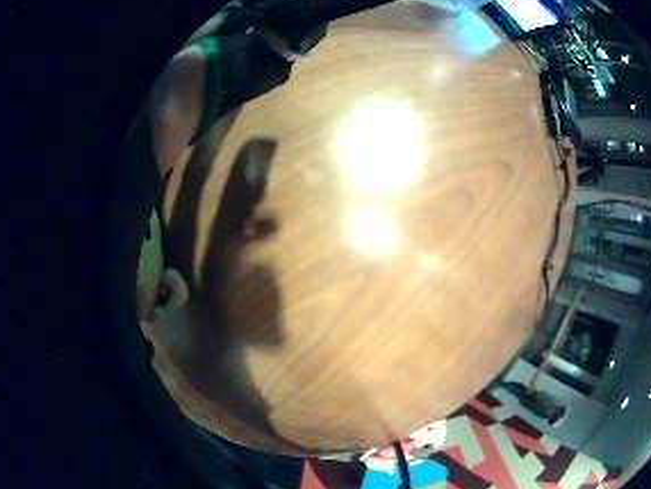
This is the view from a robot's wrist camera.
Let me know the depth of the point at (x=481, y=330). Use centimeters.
11 cm
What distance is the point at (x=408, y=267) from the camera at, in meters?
0.09 m
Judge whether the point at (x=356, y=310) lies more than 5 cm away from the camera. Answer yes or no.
Yes
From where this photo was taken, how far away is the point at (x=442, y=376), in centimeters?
11 cm
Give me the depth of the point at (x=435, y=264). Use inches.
4 in
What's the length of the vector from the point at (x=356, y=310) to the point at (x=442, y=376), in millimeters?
112 mm
